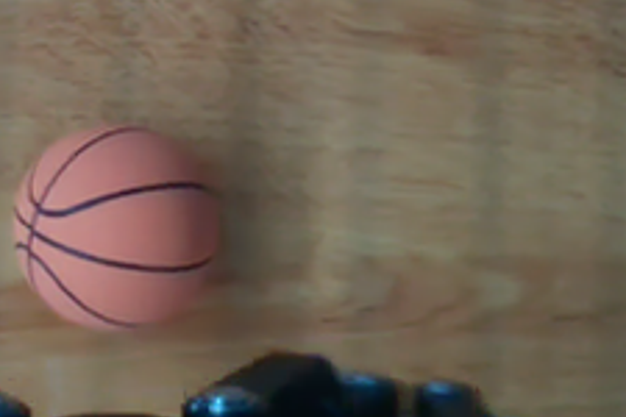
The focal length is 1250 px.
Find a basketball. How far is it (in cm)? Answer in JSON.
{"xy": [115, 204], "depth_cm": 34.6}
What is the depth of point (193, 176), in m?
0.359
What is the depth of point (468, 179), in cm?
40.5
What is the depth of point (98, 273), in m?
0.344
